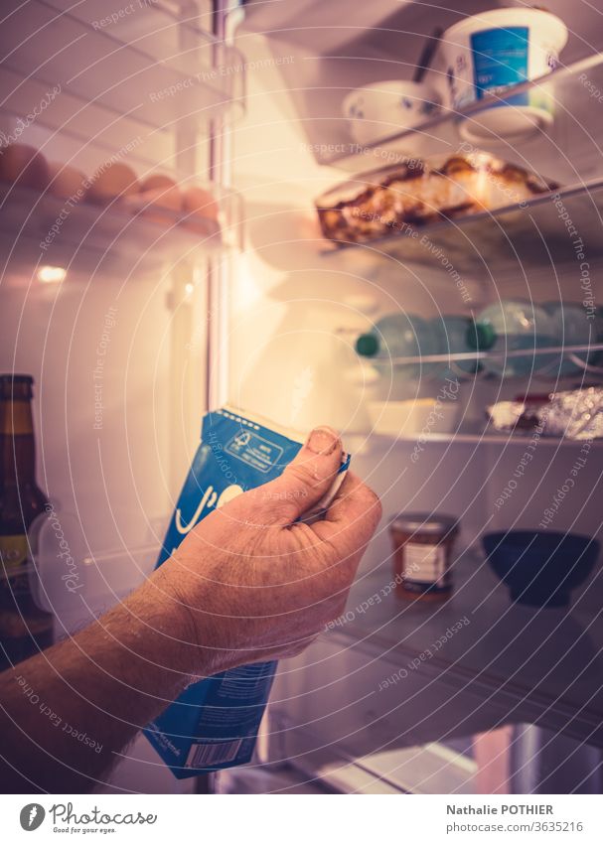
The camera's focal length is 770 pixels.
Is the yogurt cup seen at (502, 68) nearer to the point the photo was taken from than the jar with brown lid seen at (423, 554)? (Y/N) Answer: Y
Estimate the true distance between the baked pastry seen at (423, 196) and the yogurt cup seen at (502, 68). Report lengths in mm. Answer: 135
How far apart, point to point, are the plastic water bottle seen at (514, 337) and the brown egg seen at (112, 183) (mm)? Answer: 390
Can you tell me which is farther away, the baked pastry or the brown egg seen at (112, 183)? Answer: baked pastry
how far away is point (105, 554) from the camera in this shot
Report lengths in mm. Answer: 700
